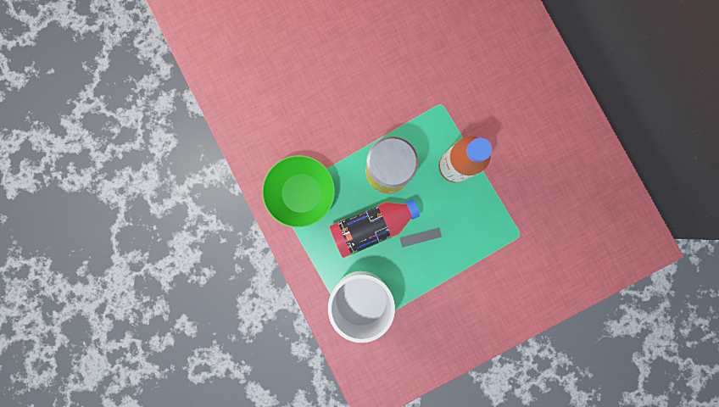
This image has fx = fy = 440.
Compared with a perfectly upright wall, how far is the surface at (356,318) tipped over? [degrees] 90
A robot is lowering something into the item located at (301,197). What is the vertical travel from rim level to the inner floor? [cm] 3.4
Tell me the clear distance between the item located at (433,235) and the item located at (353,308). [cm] 6.3
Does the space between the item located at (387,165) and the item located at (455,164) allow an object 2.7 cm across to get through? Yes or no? Yes
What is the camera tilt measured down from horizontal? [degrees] 86
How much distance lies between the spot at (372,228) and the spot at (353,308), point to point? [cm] 14.1
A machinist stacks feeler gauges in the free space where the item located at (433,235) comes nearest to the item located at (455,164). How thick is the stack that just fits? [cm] 7.9
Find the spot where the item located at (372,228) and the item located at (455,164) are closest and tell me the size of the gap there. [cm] 6.6
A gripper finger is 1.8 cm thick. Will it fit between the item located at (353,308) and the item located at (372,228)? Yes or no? Yes
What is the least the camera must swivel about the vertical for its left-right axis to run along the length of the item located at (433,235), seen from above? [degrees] 15
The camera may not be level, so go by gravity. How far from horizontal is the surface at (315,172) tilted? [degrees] 51
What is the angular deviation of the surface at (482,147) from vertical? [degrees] 90
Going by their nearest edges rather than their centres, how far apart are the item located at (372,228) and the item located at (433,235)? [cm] 1.5
